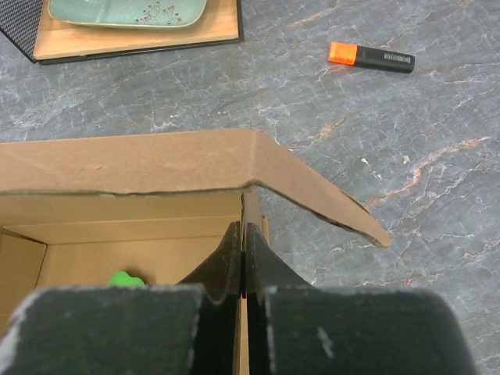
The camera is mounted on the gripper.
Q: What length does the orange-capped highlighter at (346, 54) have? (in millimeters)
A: 105 mm
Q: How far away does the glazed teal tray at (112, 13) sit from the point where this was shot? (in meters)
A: 0.413 m
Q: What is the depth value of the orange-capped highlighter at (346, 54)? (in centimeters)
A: 38.2 cm
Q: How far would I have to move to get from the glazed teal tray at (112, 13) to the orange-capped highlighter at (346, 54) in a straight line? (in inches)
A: 12.6 in
